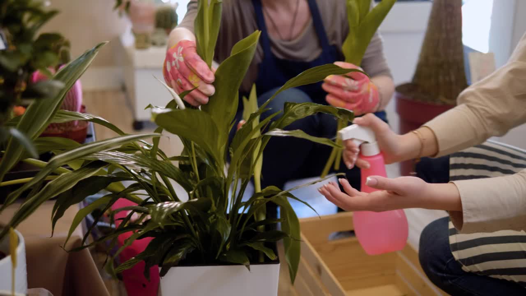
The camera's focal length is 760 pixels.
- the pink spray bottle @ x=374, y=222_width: 0.08m
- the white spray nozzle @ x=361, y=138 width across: 0.03m
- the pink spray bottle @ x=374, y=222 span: 0.22m
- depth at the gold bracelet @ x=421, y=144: 1.37m
